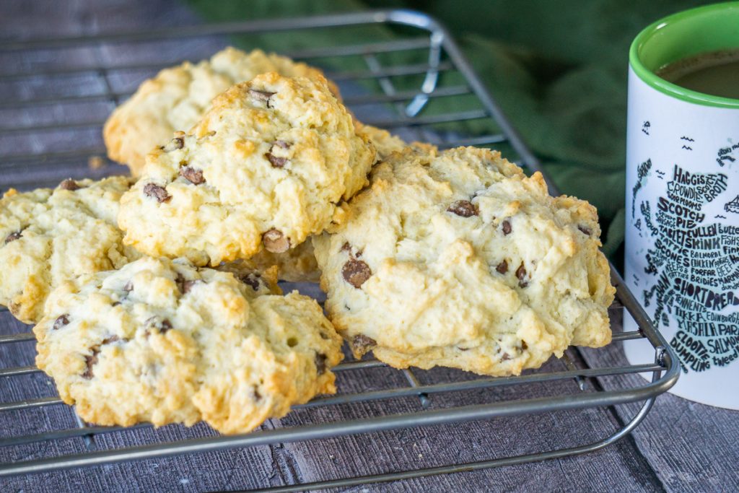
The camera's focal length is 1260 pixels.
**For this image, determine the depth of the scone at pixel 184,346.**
around 34.3 cm

